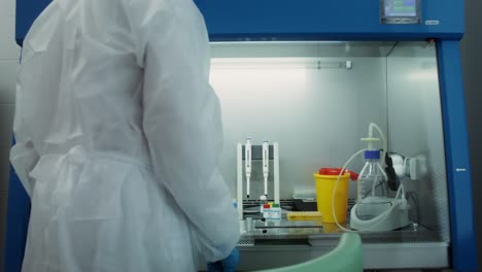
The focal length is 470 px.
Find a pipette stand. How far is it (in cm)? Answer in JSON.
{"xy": [256, 158], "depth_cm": 187.2}
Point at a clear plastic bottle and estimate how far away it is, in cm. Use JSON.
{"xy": [372, 188], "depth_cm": 167.3}
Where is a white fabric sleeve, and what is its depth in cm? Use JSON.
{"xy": [186, 133], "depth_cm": 113.4}
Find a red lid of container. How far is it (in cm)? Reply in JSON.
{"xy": [337, 172], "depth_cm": 168.3}
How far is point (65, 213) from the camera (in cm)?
112.5
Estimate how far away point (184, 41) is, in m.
1.151
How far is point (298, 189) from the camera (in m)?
1.929
